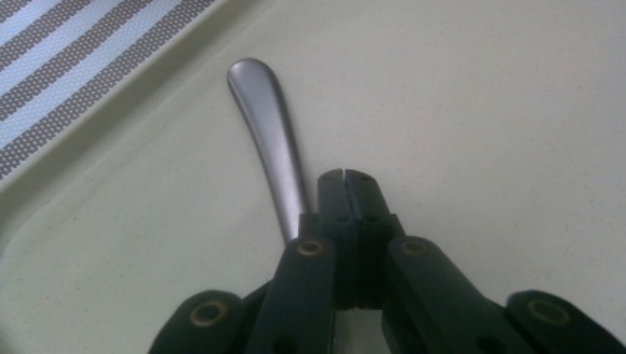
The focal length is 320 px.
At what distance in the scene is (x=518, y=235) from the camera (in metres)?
0.113

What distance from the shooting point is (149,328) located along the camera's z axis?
0.349 feet

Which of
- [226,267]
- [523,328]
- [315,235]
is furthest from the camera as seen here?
[226,267]

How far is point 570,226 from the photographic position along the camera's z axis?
0.371ft

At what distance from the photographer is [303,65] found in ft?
0.433

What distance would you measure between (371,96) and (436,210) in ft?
0.166

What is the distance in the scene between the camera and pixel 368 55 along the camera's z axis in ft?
0.437

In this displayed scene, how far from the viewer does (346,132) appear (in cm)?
12.4

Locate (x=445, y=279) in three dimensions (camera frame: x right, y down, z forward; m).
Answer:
(0.025, 0.020, 0.061)

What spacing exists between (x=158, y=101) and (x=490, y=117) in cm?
13.1

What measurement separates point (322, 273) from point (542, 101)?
0.120 metres

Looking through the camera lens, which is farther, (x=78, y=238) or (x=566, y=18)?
(x=566, y=18)

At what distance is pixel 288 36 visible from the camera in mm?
136

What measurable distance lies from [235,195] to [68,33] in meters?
0.111

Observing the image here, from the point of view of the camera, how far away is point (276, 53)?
0.134m

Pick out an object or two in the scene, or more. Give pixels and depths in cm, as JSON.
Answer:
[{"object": "metal handle", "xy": [269, 136], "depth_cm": 12.1}]

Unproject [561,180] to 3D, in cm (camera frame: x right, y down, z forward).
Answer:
(9.2, 0.1, 11.8)

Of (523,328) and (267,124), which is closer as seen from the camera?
(523,328)
